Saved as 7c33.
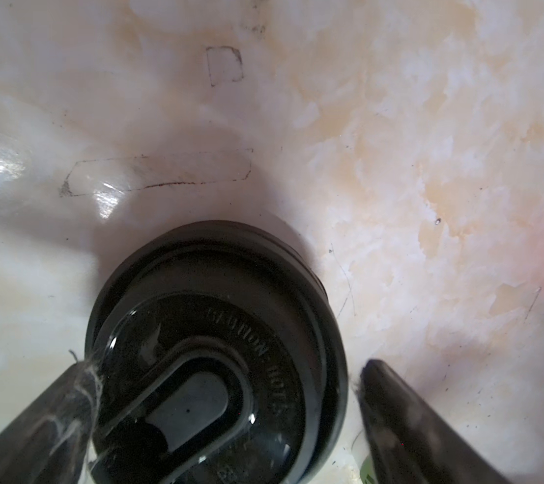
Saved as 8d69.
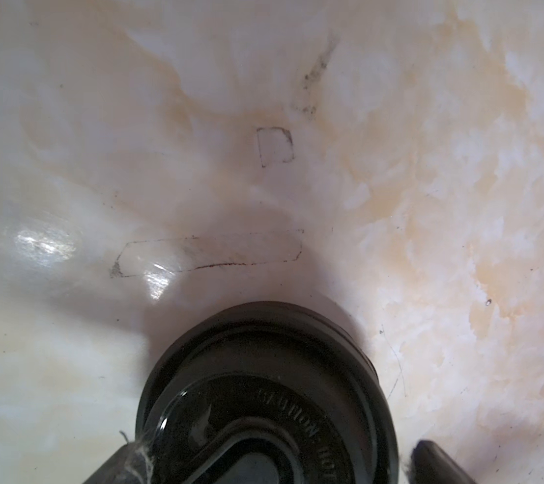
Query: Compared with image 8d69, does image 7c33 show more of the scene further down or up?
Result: Down
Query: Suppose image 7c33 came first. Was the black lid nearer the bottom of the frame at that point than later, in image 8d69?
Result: No
